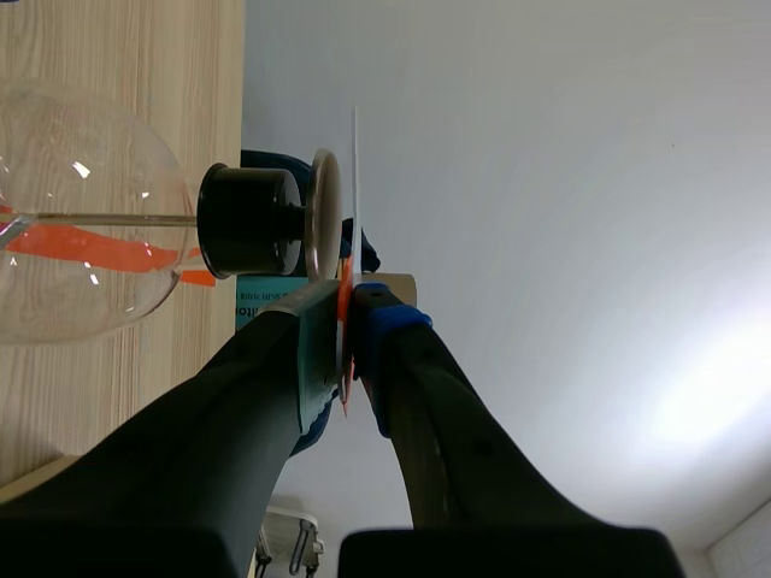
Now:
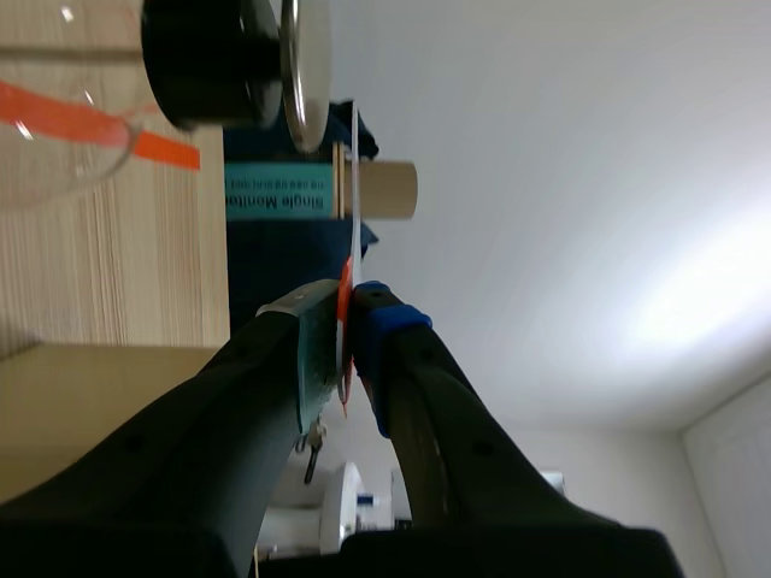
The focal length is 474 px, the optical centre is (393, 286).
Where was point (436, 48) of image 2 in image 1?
[432, 171]
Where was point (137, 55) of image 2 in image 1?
[191, 221]
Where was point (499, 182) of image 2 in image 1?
[495, 288]
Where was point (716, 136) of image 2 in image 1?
[696, 243]
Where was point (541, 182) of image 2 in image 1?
[536, 288]
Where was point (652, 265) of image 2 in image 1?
[652, 366]
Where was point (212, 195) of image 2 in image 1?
[224, 309]
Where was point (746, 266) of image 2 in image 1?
[746, 366]
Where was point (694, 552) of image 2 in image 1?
out of view
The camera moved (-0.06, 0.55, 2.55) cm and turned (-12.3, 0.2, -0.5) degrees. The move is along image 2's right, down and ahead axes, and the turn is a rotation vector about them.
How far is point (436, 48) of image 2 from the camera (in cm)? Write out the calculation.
Same point in image 1: (432, 171)
Lens distortion: small
Corrected for the turn = (432, 171) rotated by (12.3, -0.2, 0.5) degrees = (435, 56)
Parallax in y = 56 - 48 = 8 px, too small to triangulate
Estimated depth ≈ 88.1 cm
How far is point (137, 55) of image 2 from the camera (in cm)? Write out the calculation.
Same point in image 1: (191, 221)
Lens distortion: small
Corrected for the turn = (191, 221) rotated by (12.3, -0.2, 0.5) degrees = (179, 110)
Parallax in y = 110 - 55 = 55 px
Pixels from centre = 110 - 286 = -176 px
Depth = (focal length × move down - pixels from centre × move ahead) / parallax = (474 × 0.55 - (-176) × 2.55) / 55 = (260.7 - (-448.8)) / 55 = 709.5 / 55 = 12.9 cm
